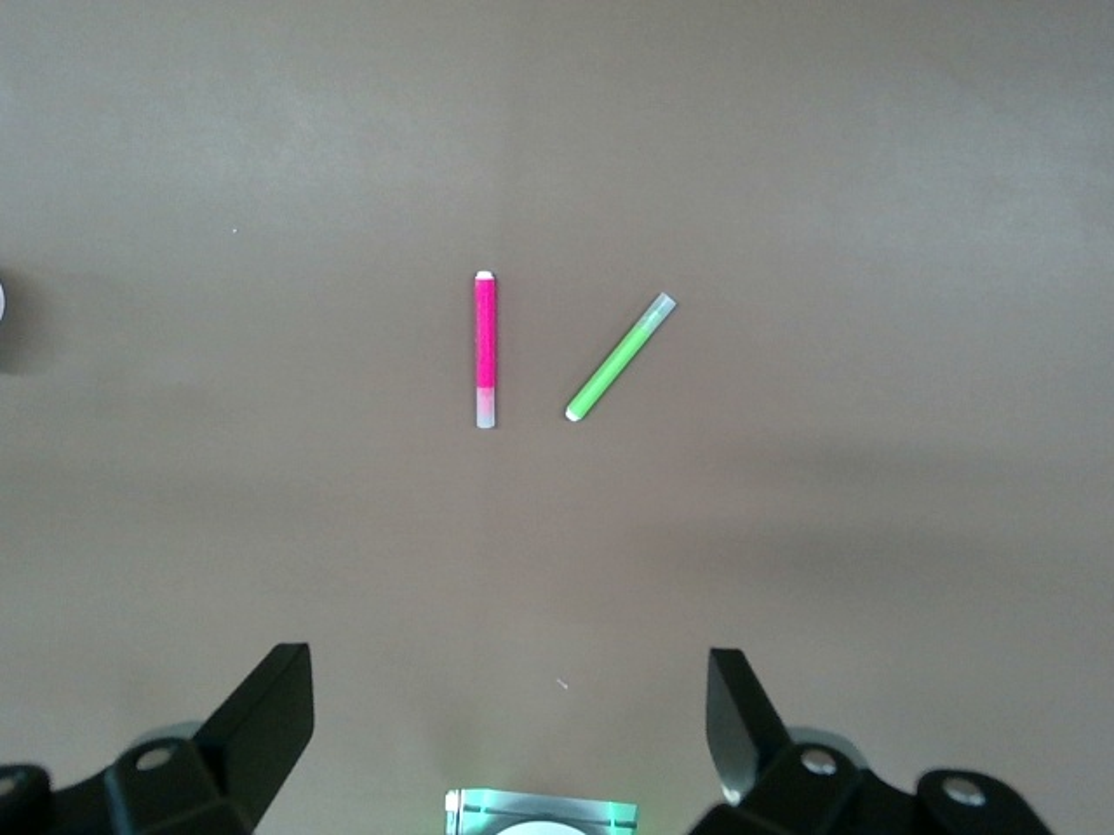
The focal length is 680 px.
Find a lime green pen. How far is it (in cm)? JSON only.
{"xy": [664, 305], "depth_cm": 56.1}
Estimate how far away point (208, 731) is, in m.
0.116
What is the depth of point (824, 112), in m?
0.530
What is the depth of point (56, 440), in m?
0.612
